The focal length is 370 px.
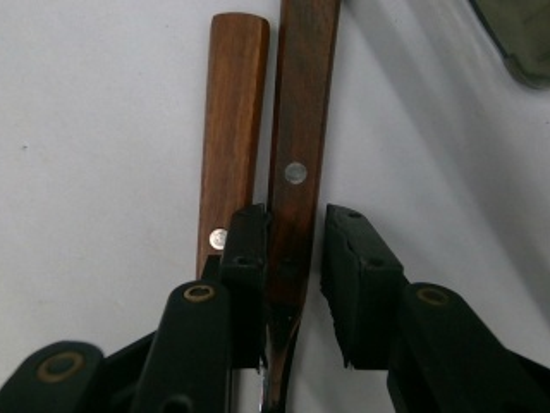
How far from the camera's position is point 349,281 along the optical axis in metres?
0.073

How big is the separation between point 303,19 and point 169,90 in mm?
47

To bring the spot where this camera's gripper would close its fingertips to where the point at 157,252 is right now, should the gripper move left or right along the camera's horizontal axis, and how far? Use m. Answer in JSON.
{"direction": "left", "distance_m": 0.039}

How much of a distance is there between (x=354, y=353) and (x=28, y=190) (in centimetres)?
10.2

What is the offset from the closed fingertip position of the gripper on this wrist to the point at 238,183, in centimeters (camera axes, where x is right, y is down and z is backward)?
(-1.3, -1.2, 2.0)

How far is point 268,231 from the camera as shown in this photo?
0.085 metres

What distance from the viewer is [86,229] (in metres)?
0.109

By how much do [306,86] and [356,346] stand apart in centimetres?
5.3

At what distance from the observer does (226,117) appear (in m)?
0.097

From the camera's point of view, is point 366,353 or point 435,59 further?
point 435,59

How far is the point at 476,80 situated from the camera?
107 millimetres

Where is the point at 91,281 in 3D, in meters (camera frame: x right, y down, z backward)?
(-0.056, 0.023, -0.111)

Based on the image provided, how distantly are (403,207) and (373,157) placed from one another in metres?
0.017

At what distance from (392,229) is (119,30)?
3.84 inches

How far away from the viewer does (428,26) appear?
4.15 inches

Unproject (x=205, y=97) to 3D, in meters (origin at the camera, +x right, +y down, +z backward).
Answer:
(-0.020, -0.031, -0.106)

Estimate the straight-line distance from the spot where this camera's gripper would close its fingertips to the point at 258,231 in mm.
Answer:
36

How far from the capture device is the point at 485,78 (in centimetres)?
10.7

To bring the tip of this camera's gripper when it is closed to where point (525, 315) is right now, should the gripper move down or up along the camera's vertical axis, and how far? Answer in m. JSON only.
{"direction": "down", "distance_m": 0.026}

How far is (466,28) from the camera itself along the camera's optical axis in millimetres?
106

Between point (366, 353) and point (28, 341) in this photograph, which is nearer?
point (366, 353)

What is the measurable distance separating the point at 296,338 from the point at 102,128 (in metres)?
0.082

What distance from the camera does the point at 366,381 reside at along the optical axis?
113 mm

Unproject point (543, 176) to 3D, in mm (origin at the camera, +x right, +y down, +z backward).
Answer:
(76, -9, -109)
